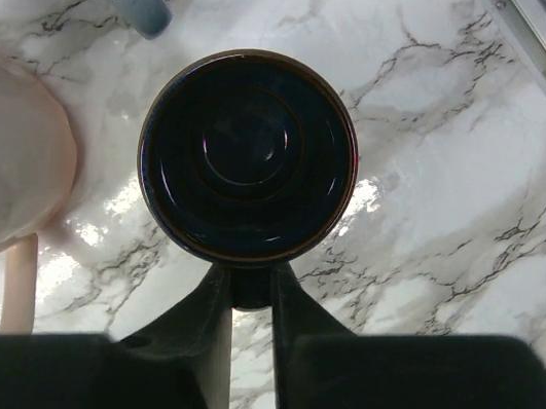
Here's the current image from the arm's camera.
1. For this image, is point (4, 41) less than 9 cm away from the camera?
no
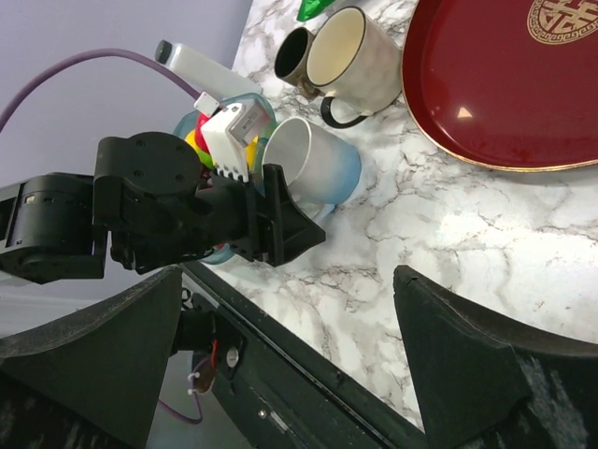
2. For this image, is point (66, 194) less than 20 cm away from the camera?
no
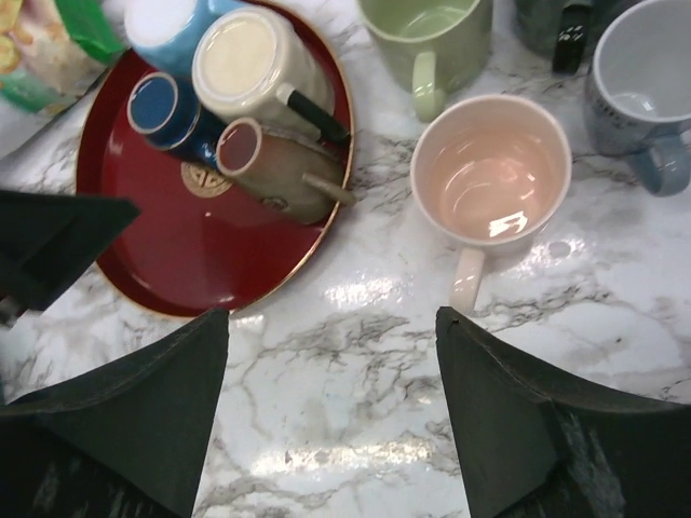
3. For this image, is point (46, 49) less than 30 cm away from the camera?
no
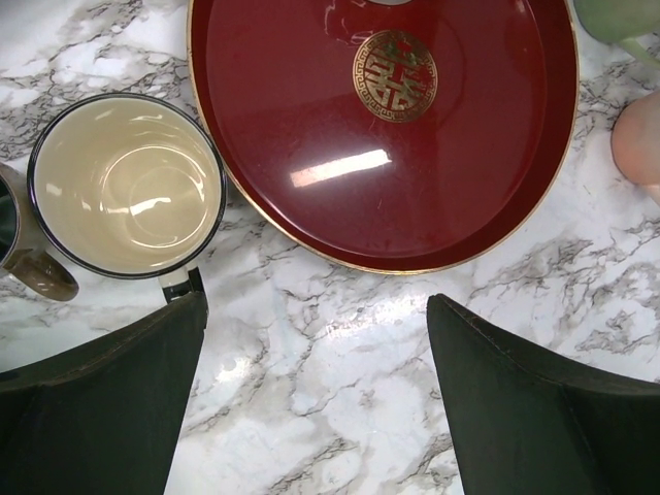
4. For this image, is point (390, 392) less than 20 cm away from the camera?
no
